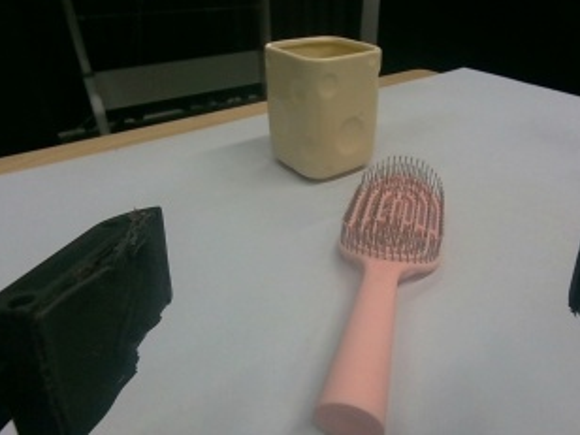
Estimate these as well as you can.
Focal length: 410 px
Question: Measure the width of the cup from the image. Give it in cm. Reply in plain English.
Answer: Just about 9.7 cm.

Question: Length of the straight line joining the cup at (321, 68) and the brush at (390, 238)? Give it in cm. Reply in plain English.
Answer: Straight line: 14.2 cm.

